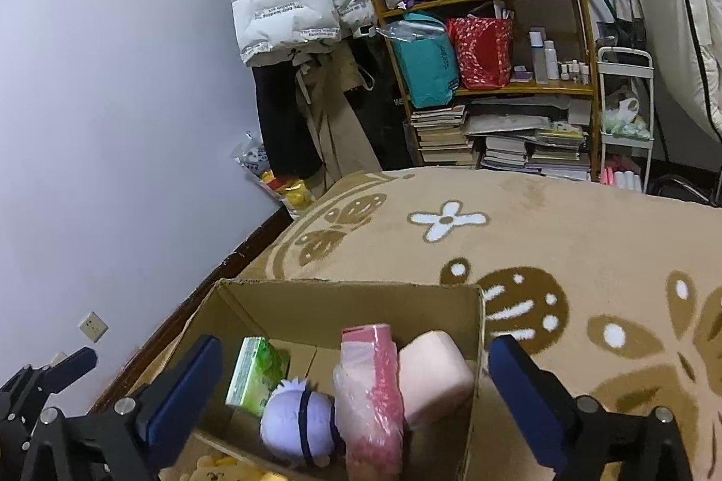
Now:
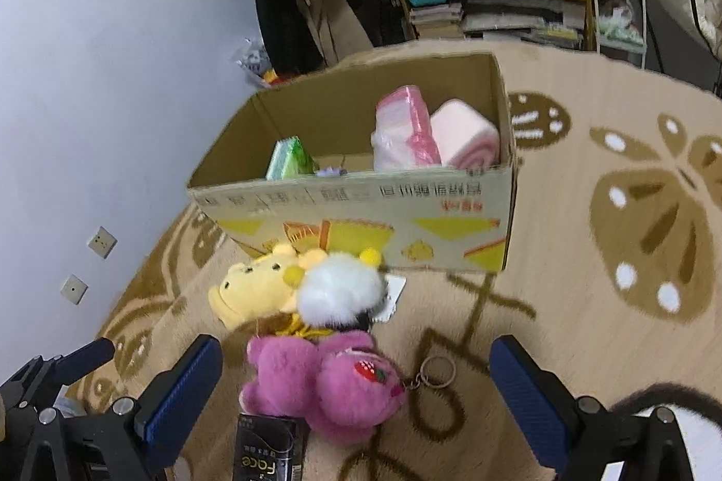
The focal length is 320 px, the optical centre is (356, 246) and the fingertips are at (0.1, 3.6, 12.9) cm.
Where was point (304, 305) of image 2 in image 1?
out of view
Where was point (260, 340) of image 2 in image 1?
out of view
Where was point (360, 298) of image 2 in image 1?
out of view
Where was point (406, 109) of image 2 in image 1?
[371, 355]
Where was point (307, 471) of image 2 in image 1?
out of view
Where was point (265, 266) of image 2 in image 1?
[229, 480]
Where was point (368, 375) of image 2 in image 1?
out of view
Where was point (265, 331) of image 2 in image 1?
out of view
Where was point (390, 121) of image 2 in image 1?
[354, 362]
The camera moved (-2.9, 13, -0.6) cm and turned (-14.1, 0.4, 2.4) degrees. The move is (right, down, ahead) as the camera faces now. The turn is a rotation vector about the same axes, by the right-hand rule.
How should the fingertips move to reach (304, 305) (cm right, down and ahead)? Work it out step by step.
Same point in image 1: out of view, so can't triangulate
Depth ≈ 21.3 cm
Right of the camera = (x − centre x) × depth ÷ focal length = (304 − 356) × 21.3 ÷ 320 = -3.5 cm
Down from the camera = (y − centre y) × depth ÷ focal length = (305 − 246) × 21.3 ÷ 320 = 3.9 cm
From the fingertips = (right, down, depth) − fingertips = (-3.5, 3.9, 21.3) − (0.1, 3.6, 12.9) = (-3.6, 0.3, 8.4) cm
If I closed now, would that point be between the fingertips? no
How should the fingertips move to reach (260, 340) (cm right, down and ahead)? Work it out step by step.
Same point in image 1: out of view, so can't triangulate
Depth ≈ 21.7 cm
Right of the camera ≈ -6.9 cm
Down from the camera ≈ 6.9 cm
From the fingertips = (right, down, depth) − fingertips = (-6.9, 6.9, 21.7) − (0.1, 3.6, 12.9) = (-7.0, 3.3, 8.8) cm
If I closed now, would that point be between the fingertips? no
